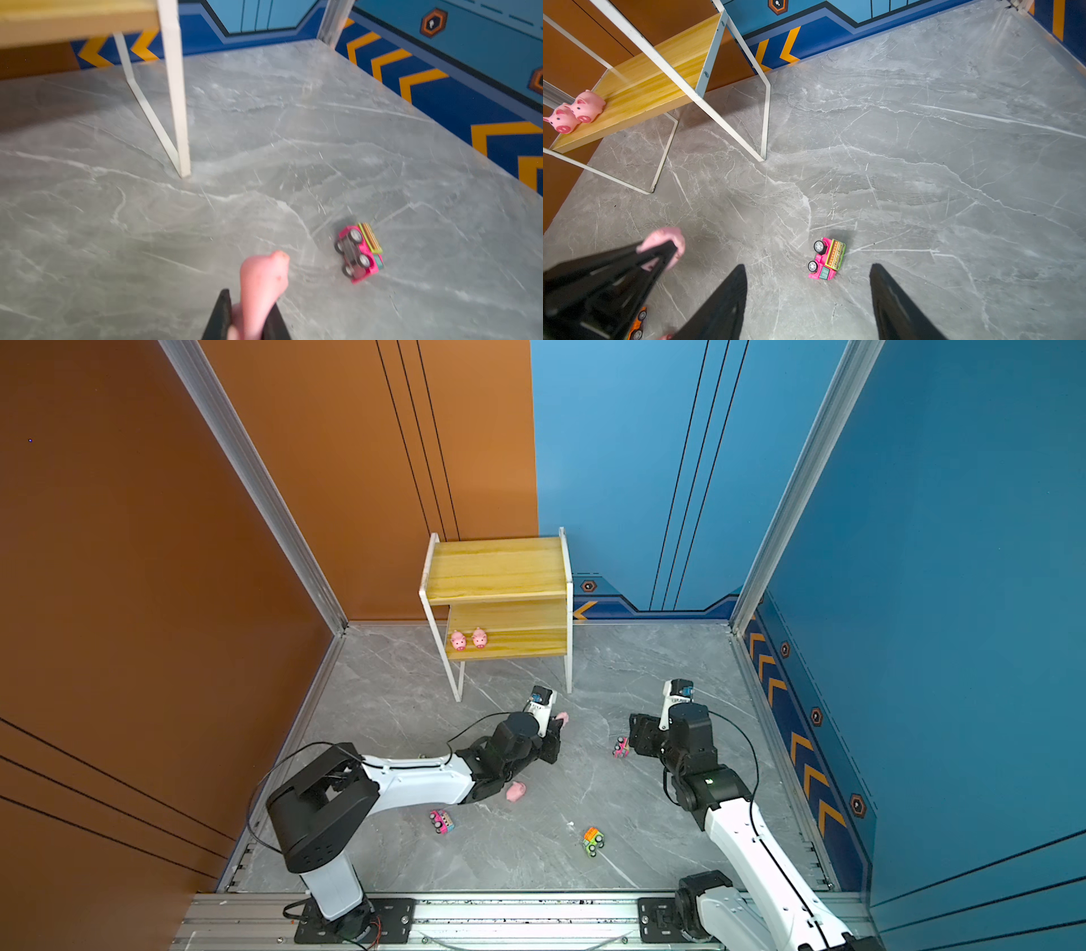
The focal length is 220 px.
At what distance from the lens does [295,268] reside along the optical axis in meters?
0.22

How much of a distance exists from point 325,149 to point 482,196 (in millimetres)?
231

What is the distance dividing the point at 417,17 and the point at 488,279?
0.46 metres

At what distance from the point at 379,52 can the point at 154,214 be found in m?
0.60

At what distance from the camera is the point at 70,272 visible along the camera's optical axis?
0.17 metres

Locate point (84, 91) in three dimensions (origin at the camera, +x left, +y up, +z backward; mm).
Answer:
(277, 109, -300)

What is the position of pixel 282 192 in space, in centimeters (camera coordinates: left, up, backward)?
(-1.2, -2.5, -27.6)

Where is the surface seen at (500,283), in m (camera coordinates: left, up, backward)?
(-0.245, -0.114, -0.272)

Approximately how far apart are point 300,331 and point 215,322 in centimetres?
15.1

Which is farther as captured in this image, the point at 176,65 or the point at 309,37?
the point at 309,37

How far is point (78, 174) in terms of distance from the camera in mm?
222

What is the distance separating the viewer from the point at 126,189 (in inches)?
8.93

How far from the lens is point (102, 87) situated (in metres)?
0.31

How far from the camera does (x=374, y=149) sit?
367 mm

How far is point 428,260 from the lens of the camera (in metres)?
0.27

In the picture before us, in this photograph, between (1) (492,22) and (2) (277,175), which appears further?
(1) (492,22)

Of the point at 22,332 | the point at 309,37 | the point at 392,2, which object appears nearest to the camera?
the point at 22,332

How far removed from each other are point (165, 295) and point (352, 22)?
2.231 ft

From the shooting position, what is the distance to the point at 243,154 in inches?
11.74

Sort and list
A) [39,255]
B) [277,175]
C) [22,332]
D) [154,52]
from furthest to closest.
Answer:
[154,52] > [277,175] > [39,255] > [22,332]

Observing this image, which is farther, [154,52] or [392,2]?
[392,2]

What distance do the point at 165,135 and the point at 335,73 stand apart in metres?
0.38

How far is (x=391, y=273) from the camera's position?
246mm
